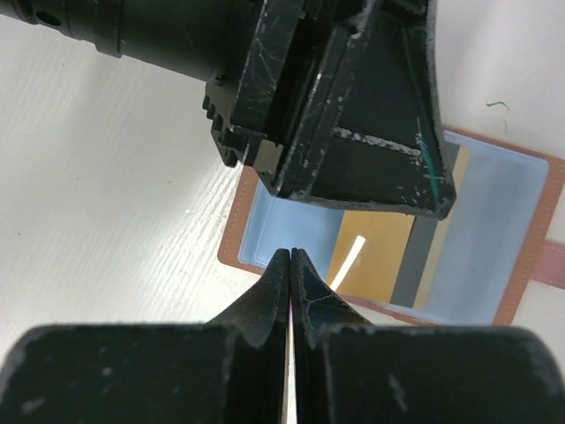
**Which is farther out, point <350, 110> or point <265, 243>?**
point <265, 243>

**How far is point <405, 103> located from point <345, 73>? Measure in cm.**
3.5

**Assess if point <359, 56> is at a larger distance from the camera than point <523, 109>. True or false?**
false

